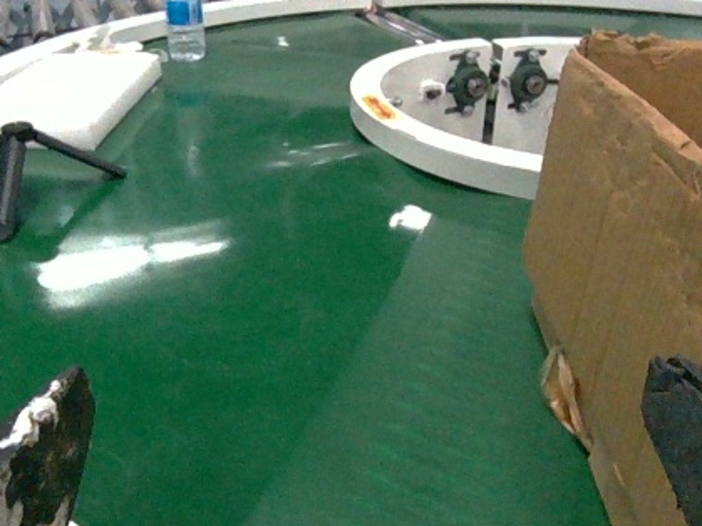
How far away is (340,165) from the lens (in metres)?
0.747

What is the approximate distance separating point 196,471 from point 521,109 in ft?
2.875

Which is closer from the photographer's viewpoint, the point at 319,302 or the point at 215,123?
the point at 319,302

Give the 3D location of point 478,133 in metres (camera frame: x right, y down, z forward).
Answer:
(0.202, -0.209, 1.086)

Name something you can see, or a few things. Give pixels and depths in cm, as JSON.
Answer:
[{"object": "box", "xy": [671, 255], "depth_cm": 28.2}]

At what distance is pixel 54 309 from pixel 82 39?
29.84 inches

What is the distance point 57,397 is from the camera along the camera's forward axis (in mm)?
85

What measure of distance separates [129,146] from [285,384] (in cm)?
45.9

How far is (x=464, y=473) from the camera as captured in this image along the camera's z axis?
380mm

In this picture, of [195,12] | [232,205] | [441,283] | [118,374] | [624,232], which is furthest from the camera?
[195,12]

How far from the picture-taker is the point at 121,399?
424mm

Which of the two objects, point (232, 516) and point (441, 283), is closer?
point (232, 516)

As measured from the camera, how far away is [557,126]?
1.386 ft

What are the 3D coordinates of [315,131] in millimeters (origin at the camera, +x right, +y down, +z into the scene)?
(-45, -163, 830)

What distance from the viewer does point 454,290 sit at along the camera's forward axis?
0.535 meters

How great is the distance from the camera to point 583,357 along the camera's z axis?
0.383 metres

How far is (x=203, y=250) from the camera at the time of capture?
1.916 ft

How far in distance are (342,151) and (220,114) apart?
193mm
